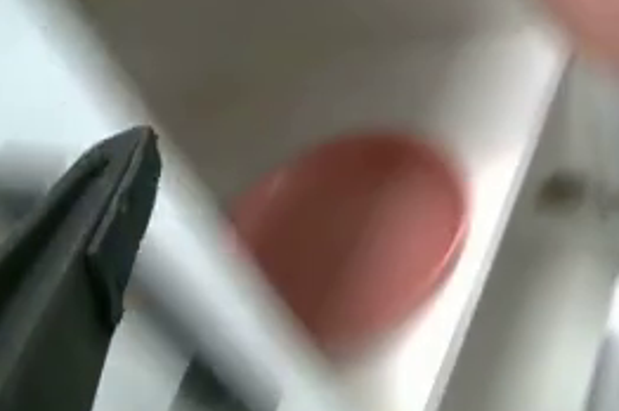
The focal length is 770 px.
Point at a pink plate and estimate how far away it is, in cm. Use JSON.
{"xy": [350, 220], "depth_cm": 48.3}
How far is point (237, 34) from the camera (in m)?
0.668
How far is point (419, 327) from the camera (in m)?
0.423
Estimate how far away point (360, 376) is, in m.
0.412
